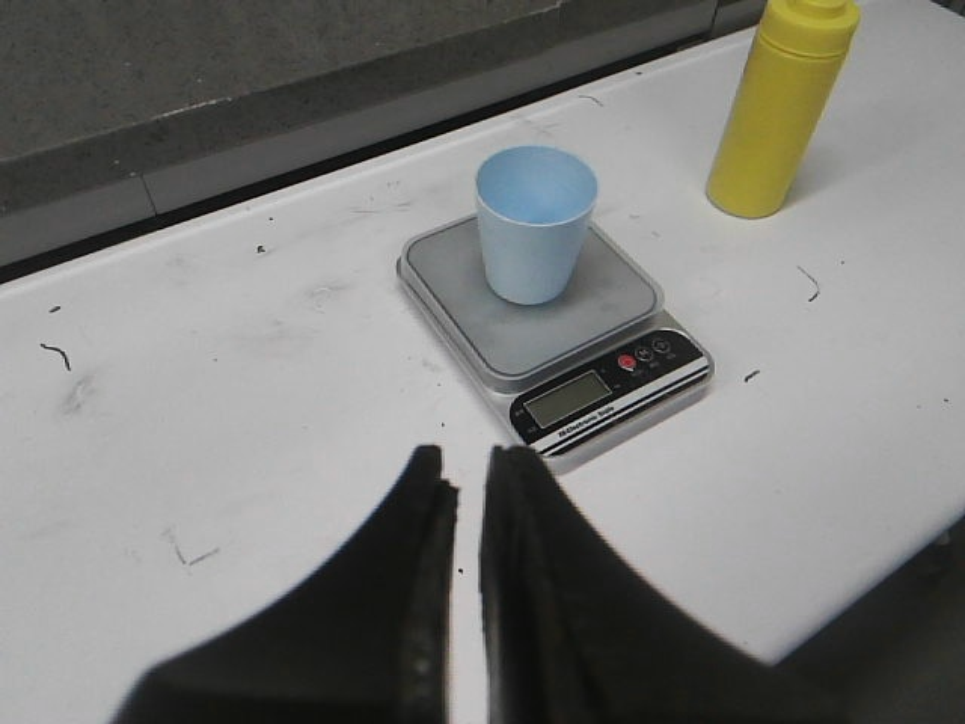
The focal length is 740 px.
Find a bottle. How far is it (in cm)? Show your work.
Position in the image: (802, 38)
Opposite edges: (740, 87), (819, 117)
Size in pixels = √((819 − 740)² + (117 − 87)²) = 85 px
Actual size ≈ 6.0 cm
Depth = focal length × actual size ÷ size in pixels = 740 × 6.0 ÷ 85 = 52.2 cm
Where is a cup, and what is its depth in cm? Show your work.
Position in the image: (534, 189)
Opposite edges: (537, 145), (537, 303)
Size in pixels = 303 − 145 = 158 px
Actual size ≈ 10.1 cm
Depth = focal length × actual size ÷ size in pixels = 740 × 10.1 ÷ 158 = 47.3 cm
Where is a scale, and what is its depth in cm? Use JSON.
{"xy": [578, 370], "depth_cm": 47.7}
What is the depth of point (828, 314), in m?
0.545
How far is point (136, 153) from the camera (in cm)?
53.2
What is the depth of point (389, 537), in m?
0.088
